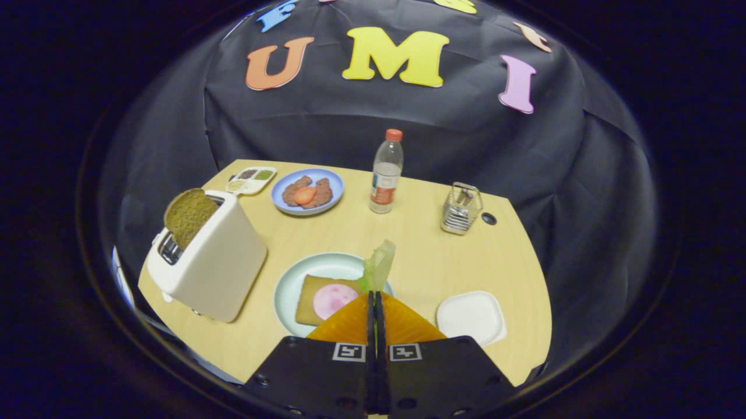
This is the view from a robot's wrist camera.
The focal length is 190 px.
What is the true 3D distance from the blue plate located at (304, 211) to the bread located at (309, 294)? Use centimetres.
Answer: Close to 22.8 centimetres.
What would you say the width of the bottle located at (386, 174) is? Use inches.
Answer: About 2.4 inches across.
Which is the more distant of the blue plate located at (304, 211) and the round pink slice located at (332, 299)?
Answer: That would be the blue plate.
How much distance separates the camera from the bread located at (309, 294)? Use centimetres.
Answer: 25.8 centimetres or so.
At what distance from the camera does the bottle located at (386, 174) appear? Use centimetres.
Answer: Looks like 39.4 centimetres.
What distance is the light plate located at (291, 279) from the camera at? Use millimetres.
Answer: The light plate located at (291, 279) sits about 289 millimetres away.
